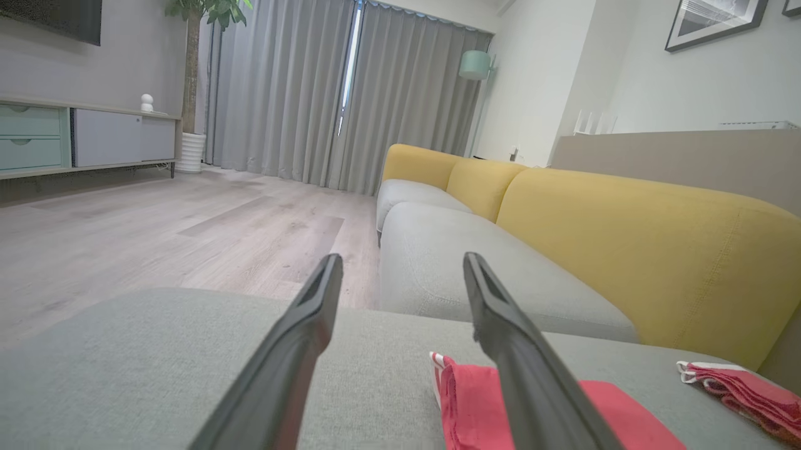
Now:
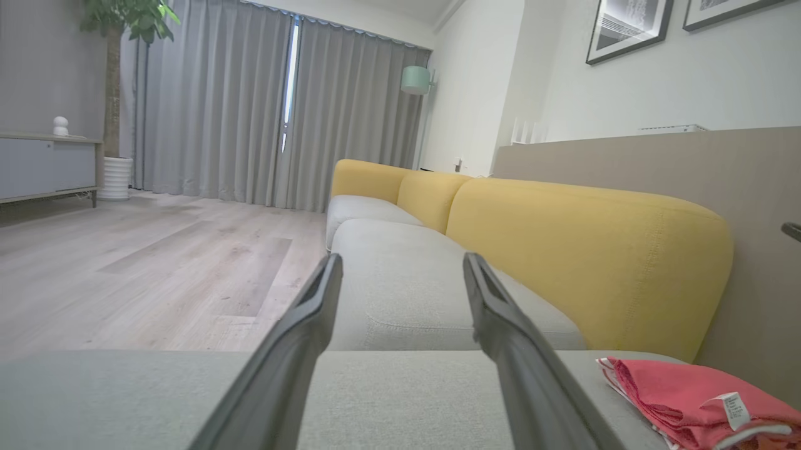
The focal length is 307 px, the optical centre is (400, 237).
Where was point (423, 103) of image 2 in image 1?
[480, 89]
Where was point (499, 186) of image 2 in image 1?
[555, 177]
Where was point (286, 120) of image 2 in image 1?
[344, 104]
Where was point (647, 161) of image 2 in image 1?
[727, 158]
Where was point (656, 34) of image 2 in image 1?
[749, 19]
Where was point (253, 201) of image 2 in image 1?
[308, 181]
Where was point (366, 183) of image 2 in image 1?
[417, 168]
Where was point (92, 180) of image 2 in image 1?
[171, 153]
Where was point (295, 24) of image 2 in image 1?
[358, 8]
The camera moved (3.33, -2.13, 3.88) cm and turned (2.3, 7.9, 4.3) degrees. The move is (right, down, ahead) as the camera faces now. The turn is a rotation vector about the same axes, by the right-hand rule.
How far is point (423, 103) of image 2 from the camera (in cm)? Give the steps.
Same point in image 1: (480, 89)
Lens distortion: small
Corrected for the turn = (480, 89) rotated by (-2.3, -7.9, -4.3) degrees = (425, 103)
Shift in x = 425 - 423 = 2 px, too small to triangulate
Depth by eye ≈ 360.2 cm
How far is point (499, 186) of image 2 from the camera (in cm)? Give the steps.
Same point in image 1: (555, 177)
Lens distortion: small
Corrected for the turn = (555, 177) rotated by (-2.3, -7.9, -4.3) degrees = (500, 183)
Shift in y = 183 - 186 = -3 px, too small to triangulate
Depth by eye ≈ 131.8 cm
